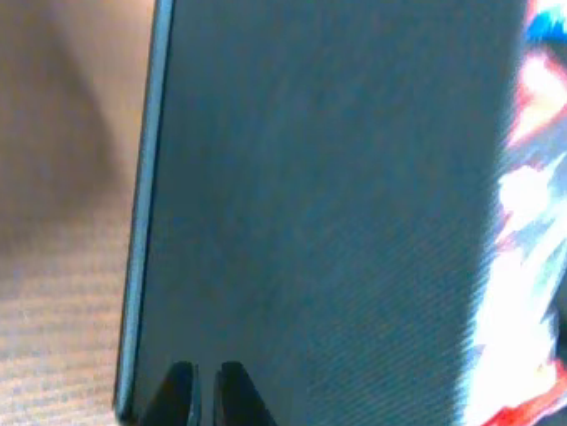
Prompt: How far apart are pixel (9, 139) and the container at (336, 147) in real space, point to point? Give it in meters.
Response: 0.065 m

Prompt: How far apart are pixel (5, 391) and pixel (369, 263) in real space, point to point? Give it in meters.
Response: 0.084 m

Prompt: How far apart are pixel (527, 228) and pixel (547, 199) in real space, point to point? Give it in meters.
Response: 0.009 m

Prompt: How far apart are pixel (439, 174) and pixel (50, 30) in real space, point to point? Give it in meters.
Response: 0.082 m

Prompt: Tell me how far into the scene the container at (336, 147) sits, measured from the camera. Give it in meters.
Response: 0.091 m

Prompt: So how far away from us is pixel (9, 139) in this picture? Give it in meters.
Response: 0.103 m

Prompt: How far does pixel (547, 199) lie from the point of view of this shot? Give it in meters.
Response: 0.133 m

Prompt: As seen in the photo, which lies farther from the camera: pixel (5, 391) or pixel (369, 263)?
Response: Pixel (5, 391)

